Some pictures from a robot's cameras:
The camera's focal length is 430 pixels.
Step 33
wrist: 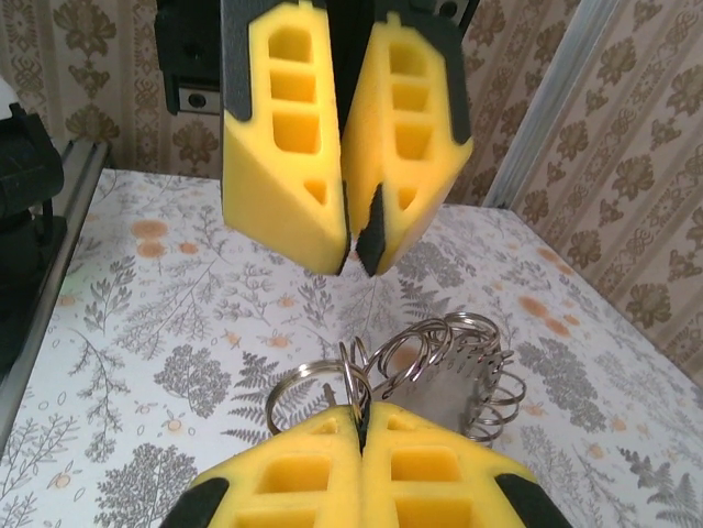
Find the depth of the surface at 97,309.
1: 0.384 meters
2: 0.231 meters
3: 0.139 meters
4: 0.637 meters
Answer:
1
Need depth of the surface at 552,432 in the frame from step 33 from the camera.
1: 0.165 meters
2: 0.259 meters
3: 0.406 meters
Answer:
3
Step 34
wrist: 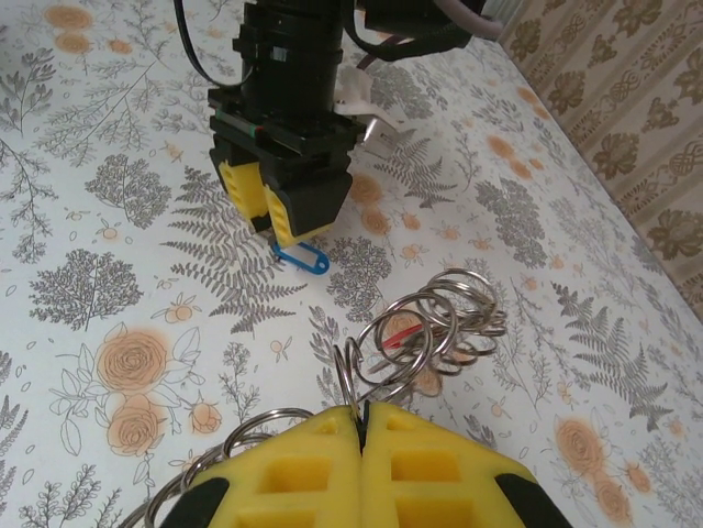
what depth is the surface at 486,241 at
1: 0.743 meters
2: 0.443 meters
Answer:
2
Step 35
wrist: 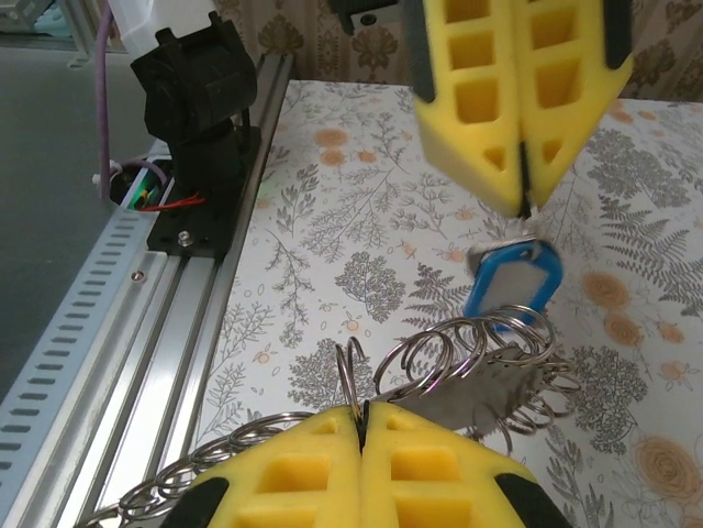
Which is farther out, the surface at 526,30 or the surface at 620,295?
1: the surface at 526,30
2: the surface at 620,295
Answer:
2
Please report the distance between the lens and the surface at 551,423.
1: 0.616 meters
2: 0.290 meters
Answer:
2
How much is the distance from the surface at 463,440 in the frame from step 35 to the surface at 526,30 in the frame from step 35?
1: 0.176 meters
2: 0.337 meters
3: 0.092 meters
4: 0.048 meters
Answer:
3
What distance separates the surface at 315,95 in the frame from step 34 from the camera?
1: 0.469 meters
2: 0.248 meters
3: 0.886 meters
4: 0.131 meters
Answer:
2
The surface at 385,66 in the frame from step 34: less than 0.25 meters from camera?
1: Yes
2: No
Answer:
2
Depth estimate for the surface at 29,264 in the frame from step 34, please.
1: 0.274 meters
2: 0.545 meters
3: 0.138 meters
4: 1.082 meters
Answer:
1
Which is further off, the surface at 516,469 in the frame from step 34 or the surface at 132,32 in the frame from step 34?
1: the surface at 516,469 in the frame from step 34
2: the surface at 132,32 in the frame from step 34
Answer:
2
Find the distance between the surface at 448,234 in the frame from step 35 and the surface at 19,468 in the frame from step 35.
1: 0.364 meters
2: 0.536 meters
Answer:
1
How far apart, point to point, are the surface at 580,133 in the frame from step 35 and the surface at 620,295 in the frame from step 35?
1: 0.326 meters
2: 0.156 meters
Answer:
1
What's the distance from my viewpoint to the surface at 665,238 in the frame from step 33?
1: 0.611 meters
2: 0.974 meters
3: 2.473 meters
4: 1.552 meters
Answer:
1
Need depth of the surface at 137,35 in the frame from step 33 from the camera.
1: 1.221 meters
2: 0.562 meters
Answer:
2
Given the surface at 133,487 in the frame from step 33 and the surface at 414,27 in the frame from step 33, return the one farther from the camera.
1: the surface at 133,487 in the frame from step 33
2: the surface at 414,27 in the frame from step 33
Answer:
1
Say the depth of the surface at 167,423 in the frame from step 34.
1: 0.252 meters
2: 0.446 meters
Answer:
1
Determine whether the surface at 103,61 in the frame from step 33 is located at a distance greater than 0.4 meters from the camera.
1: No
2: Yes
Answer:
2
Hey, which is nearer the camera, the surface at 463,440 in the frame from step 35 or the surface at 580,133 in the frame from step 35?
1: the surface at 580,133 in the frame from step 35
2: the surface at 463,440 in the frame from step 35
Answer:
2
